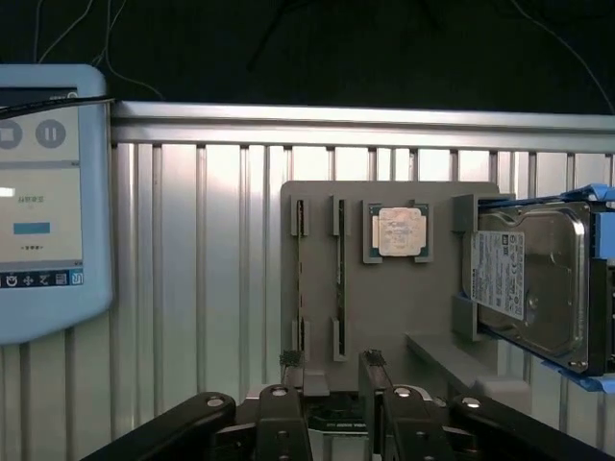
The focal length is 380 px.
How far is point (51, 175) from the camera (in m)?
0.309
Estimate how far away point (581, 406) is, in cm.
37.8
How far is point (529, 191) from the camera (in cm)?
37.1
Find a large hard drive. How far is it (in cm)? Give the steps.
Location: (539, 285)
Edge pixels: (539, 204), (539, 354)
Apparent size = 354 − 204 = 150 px
Physical size ≈ 10.0 cm
Depth = focal length × physical size ÷ apparent size = 380 × 10.0 ÷ 150 = 25.3 cm
